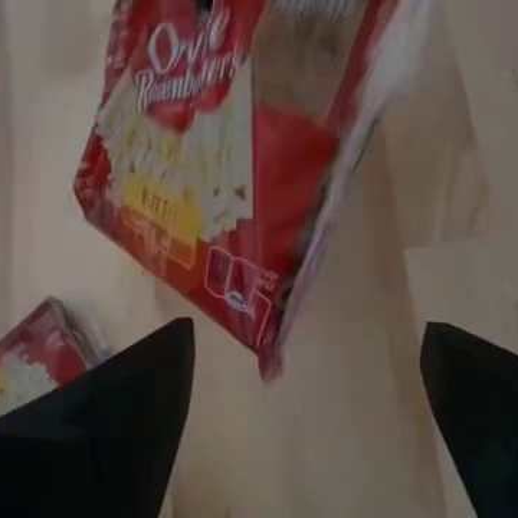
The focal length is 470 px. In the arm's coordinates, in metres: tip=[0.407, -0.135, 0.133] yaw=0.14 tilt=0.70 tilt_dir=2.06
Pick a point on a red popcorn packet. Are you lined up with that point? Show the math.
Red popcorn packet: at (45, 353)
Going straight down, the gripper lands at: (370, 379)
Error right in the picture ≈ -0.181 m
Error up in the picture ≈ 0.016 m
Picture right, in the arm's axes = (cos(yaw), sin(yaw)) = (cos(0.14), sin(0.14)) = (0.990, 0.140)
Picture up, in the arm's axes = (-sin(yaw), cos(yaw)) = (-0.140, 0.990)
Move = error right · picture right + error up · picture up = -0.181 · (0.990, 0.140) + 0.016 · (-0.140, 0.990) = (-0.181, -0.010) m
Target = tip + move = (0.407, -0.135) + (-0.181, -0.010) = (0.226, -0.145) m
Length of the move = √((-0.181)² + (-0.010)²) = 0.181 m
Lined up (within 0.02 m)? 0.181 ≥ 0.02, so no
